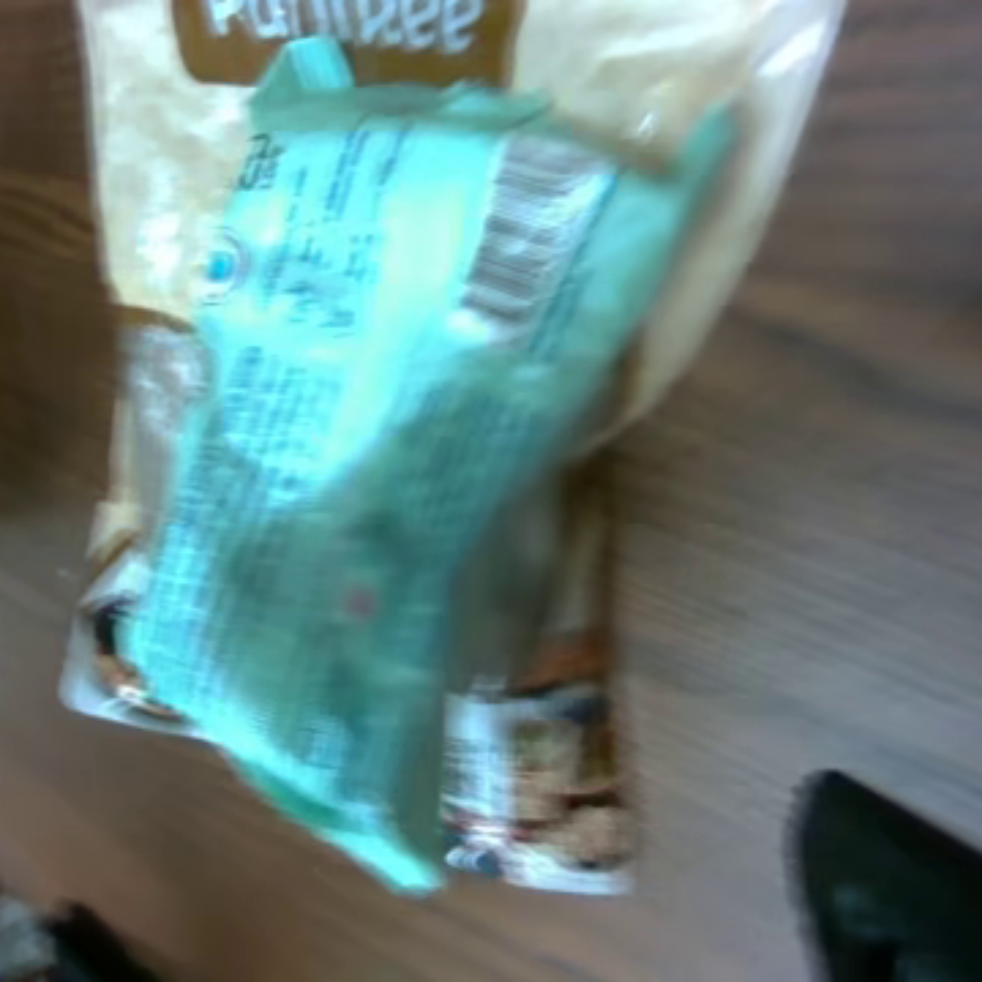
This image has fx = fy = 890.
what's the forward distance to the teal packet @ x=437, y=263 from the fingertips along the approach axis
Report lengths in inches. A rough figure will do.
2 inches
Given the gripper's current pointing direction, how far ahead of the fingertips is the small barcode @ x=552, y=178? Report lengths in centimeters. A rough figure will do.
5 centimeters
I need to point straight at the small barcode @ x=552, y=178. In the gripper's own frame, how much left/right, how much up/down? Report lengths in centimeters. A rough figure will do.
2 centimeters right, then 6 centimeters up
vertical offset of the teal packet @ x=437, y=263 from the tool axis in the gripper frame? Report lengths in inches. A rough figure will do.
2 inches up
